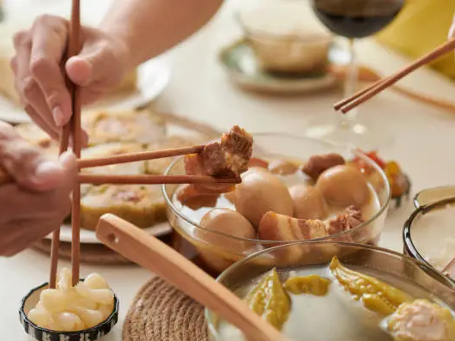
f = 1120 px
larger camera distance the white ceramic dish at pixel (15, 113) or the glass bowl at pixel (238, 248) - The white ceramic dish
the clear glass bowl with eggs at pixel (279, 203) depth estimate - 94.4cm
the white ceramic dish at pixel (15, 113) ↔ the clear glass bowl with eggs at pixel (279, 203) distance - 44.8cm
